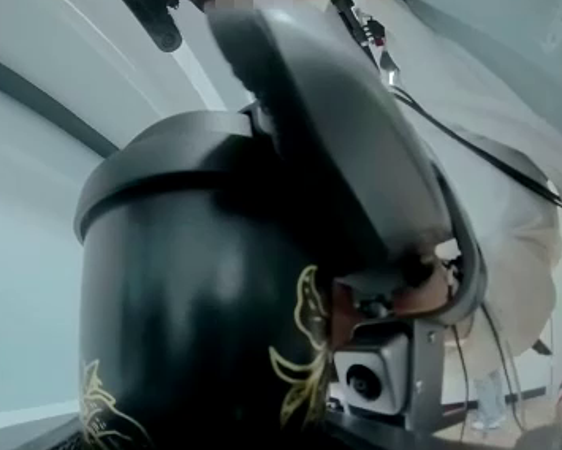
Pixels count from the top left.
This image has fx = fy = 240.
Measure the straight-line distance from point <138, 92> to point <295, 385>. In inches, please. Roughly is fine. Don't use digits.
Forty-two inches
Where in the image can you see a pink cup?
Not visible
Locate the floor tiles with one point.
Can't see any floor tiles
